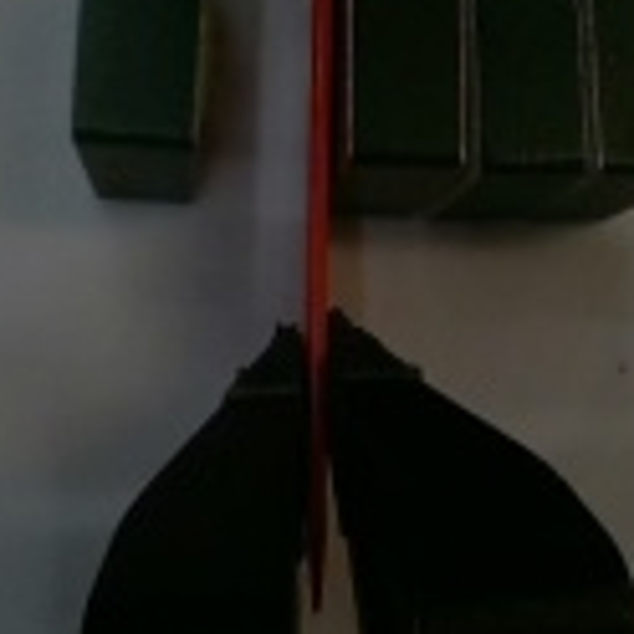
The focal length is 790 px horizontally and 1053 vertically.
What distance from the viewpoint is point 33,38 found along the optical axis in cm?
14.3

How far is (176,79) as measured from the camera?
0.115 m

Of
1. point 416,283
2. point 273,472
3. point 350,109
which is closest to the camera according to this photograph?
point 273,472

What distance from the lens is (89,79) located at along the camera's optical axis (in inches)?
4.49

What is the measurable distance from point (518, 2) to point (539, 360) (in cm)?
5.2

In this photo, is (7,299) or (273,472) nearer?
(273,472)

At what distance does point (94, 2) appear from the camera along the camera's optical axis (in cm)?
11.5

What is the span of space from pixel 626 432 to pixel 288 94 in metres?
0.079

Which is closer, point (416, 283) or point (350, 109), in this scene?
point (350, 109)

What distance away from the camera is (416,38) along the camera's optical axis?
4.66 inches

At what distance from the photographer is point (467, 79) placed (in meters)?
0.118

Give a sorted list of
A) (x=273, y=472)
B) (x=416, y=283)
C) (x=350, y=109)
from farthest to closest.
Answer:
(x=416, y=283) → (x=350, y=109) → (x=273, y=472)

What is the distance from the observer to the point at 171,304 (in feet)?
0.464

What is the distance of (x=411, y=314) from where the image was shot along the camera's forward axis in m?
0.147

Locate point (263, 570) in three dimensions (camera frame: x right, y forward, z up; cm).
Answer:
(-0.5, 7.8, -1.8)

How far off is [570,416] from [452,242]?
0.032m

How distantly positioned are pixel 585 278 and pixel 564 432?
22 millimetres

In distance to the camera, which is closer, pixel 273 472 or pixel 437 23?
pixel 273 472

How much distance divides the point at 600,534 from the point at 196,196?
0.290ft

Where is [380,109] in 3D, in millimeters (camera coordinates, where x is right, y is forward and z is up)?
(9, 117, 23)

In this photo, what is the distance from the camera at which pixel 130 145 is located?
115 millimetres

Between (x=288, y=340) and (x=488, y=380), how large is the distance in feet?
0.132

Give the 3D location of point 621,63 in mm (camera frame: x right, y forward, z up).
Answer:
(47, 120, 29)
